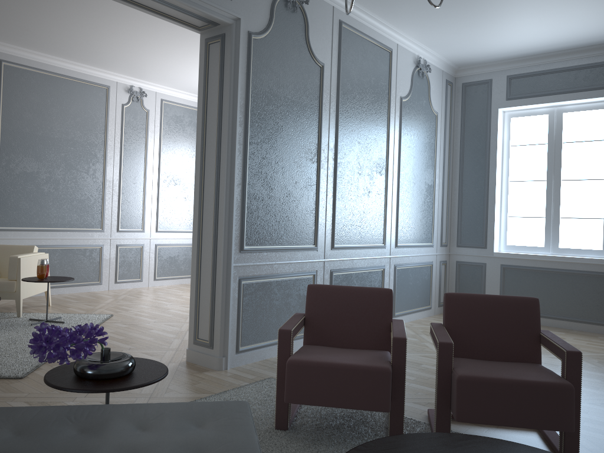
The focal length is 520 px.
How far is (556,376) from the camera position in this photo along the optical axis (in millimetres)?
2145

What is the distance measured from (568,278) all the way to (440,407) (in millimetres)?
3571

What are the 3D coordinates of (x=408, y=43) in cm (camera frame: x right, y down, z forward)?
(103, -167, 504)

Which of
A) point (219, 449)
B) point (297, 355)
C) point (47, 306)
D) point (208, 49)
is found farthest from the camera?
point (47, 306)

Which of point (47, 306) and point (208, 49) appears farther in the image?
point (47, 306)

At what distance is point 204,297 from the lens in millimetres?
3396

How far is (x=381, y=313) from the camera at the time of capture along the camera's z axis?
8.70ft

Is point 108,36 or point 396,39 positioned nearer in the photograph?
point 396,39

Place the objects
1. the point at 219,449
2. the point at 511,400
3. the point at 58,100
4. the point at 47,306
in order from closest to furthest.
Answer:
the point at 219,449 < the point at 511,400 < the point at 47,306 < the point at 58,100

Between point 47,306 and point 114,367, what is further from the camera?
point 47,306

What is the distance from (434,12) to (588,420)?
3.25 m

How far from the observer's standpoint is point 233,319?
11.0 feet

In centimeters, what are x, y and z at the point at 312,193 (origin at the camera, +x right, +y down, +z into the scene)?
(8, -18, 396)

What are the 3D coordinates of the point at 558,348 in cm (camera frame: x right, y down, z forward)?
(110, 56, 224)

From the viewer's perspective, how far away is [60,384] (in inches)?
66.8

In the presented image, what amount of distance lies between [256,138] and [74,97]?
3.79 metres

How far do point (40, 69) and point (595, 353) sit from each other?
6227 millimetres

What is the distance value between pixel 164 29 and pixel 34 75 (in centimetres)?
192

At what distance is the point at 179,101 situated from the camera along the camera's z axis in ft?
24.4

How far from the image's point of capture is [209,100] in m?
3.43

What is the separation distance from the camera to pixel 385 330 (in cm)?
263

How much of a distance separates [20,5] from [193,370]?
3540mm

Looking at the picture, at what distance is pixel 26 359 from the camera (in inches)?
132
